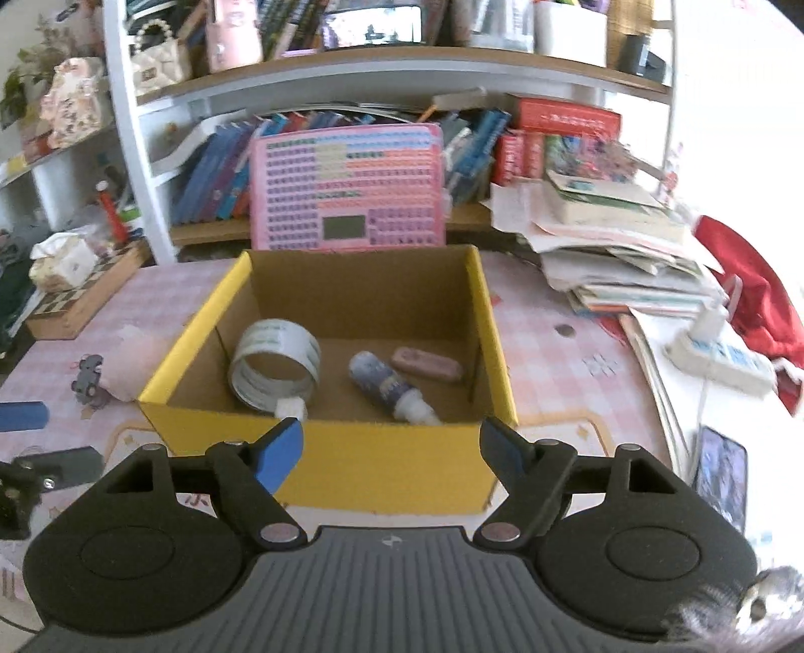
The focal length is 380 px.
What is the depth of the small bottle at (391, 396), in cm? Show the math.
Real size ≈ 3.1 cm
Endpoints: (383, 406), (405, 379)
Size in pixels = √((405 - 383)² + (406 - 379)²) = 35 px
Distance from the camera = focal length × real size / size in pixels = 380 × 3.1 / 35 = 33.7 cm
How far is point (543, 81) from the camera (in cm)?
62.5
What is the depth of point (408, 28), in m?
0.413
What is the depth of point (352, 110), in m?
0.548
